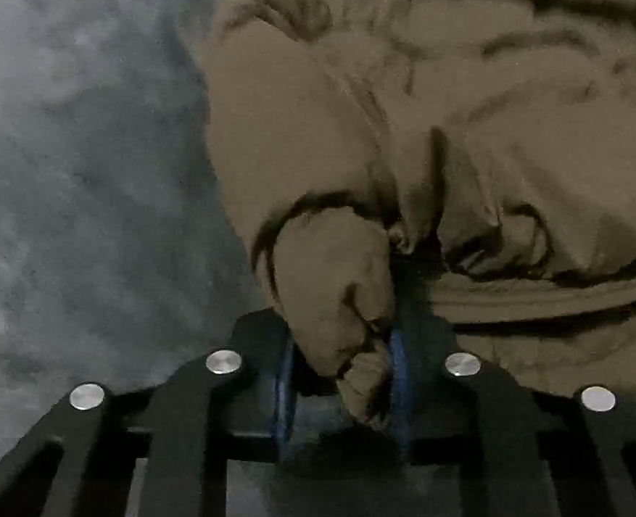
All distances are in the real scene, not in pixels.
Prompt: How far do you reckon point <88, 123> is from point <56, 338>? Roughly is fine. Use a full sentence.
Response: Taking depth into account, point <88, 123> and point <56, 338> are 10 centimetres apart.

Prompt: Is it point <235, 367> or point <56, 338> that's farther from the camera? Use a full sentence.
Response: Comparing point <235, 367> with point <56, 338>, the object at greater depth is point <56, 338>.

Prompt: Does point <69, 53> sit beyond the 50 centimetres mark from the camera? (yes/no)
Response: no

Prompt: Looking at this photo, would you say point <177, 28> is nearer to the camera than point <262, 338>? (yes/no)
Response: no

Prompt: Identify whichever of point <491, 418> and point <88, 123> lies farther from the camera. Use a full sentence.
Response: Between point <491, 418> and point <88, 123>, the greater distance from the camera belongs to point <88, 123>.

